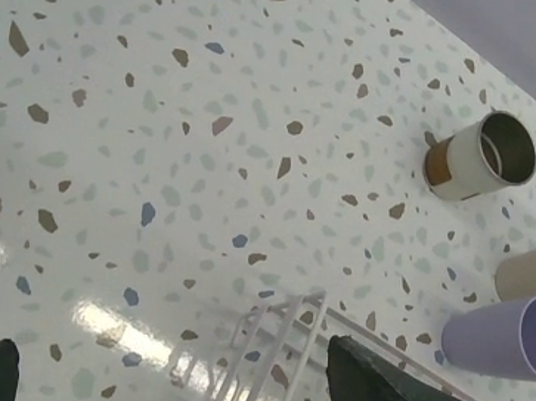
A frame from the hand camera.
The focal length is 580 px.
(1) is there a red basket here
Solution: no
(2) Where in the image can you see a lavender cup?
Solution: <514, 338>
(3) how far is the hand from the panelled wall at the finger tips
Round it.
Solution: not in view
